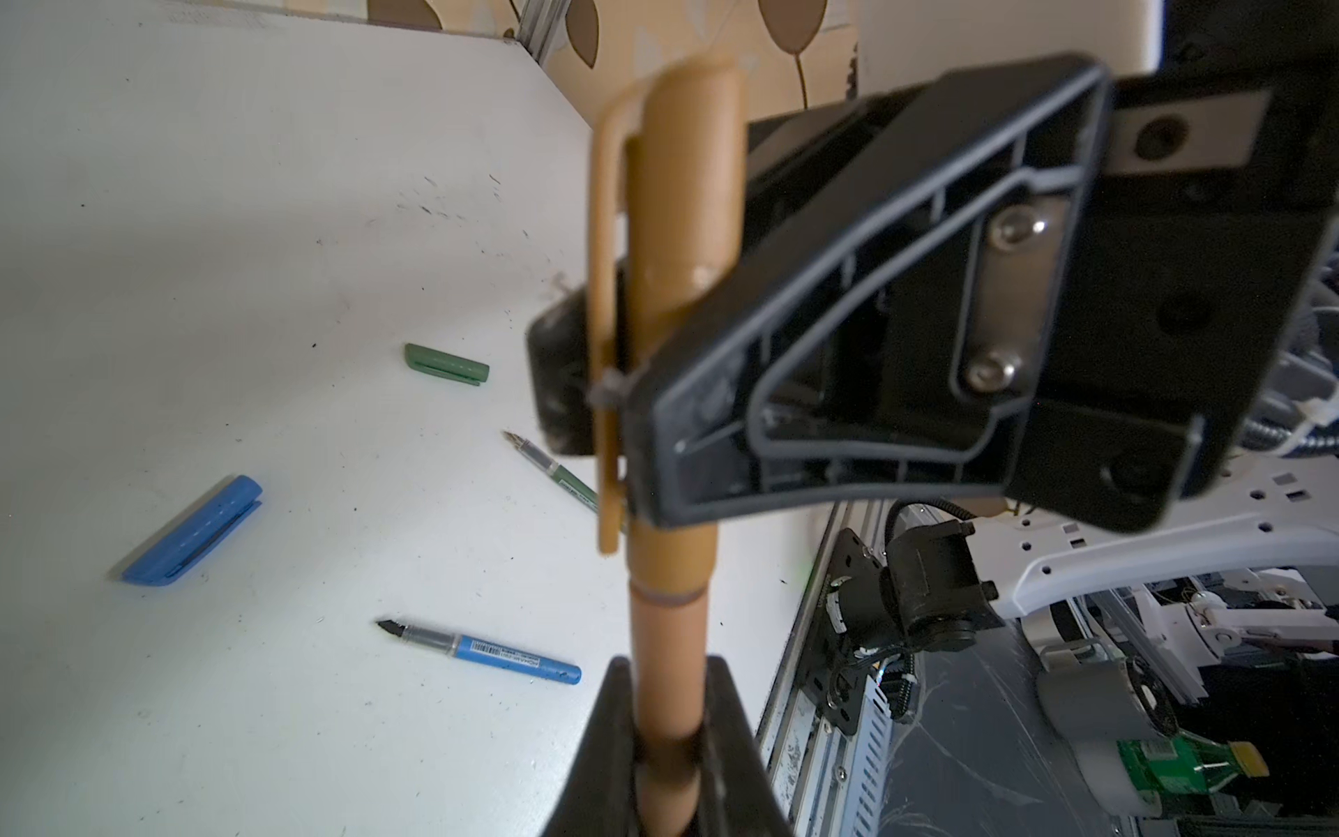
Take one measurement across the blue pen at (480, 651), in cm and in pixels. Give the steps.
Actual size ≈ 12.1 cm
Opposite edges: (379, 626), (580, 676)
Size in pixels = √((580 − 379)² + (676 − 626)²) = 207 px
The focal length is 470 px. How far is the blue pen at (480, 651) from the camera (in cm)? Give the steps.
Depth = focal length × actual size / size in pixels = 470 × 12.1 / 207 = 27.5 cm
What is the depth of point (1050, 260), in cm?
7.2
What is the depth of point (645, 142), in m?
0.047
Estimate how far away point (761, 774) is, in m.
0.065
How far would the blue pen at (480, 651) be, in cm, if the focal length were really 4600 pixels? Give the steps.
Depth = focal length × actual size / size in pixels = 4600 × 12.1 / 207 = 268.9 cm
